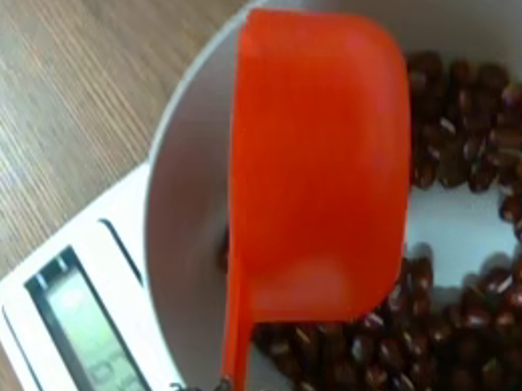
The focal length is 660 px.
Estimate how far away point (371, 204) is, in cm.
10.7
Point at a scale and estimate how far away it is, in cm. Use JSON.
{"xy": [73, 317], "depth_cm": 22.0}
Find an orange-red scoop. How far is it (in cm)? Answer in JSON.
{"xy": [319, 162], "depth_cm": 10.6}
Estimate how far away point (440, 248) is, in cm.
16.5
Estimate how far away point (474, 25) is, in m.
0.154
